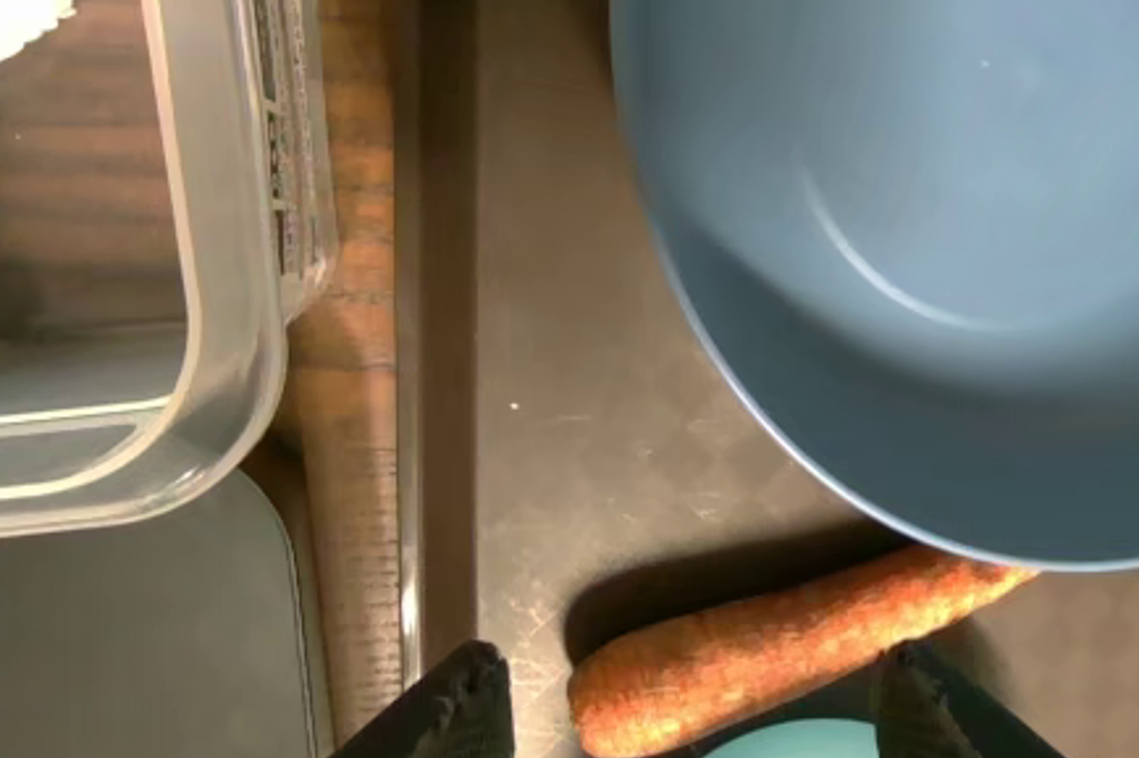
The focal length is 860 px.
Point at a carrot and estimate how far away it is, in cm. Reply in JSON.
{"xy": [694, 672], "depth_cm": 18.4}
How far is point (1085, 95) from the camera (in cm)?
20.0
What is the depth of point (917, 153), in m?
0.195
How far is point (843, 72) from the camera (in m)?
0.188
